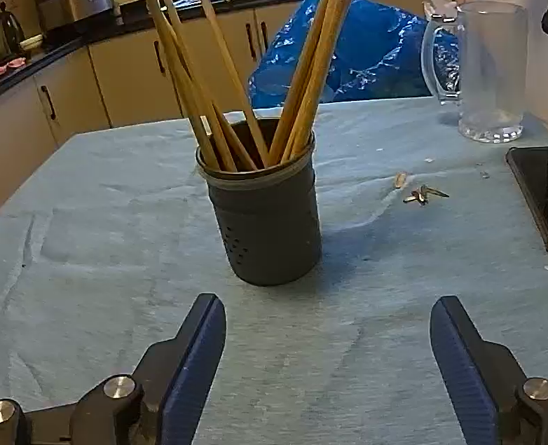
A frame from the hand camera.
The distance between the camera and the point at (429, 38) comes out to 437 mm.
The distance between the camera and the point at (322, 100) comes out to 826 mm.
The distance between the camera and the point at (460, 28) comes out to 398 mm.
